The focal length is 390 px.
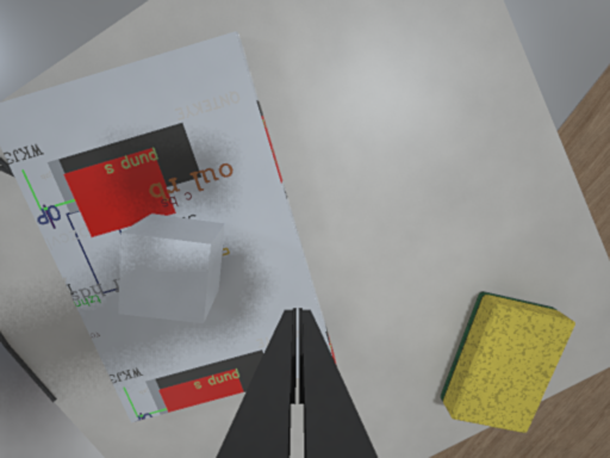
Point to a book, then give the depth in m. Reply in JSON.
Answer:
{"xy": [173, 166], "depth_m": 0.254}

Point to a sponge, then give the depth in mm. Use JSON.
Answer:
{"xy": [505, 361], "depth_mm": 288}

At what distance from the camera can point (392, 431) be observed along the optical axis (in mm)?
331

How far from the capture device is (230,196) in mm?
260

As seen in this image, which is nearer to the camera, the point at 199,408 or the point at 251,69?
the point at 251,69

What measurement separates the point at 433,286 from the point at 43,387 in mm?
313

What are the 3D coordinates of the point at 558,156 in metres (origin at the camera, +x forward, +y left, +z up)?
(0.277, -0.180, 0.051)

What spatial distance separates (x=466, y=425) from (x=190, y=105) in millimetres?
333

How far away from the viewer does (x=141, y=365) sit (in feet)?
0.95

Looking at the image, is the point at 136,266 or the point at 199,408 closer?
the point at 136,266

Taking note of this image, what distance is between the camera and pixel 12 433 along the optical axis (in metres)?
0.32

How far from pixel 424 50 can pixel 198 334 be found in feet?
0.82

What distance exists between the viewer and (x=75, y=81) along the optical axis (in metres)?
0.24

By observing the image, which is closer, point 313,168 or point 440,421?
point 313,168

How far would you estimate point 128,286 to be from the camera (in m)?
0.22

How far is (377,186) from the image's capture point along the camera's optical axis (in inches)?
10.95

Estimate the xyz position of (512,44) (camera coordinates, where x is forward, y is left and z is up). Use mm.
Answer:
(258, -137, 122)

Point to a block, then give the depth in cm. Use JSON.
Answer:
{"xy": [170, 267], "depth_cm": 22.0}

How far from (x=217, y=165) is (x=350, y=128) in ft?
0.31

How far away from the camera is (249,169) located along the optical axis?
0.840 feet
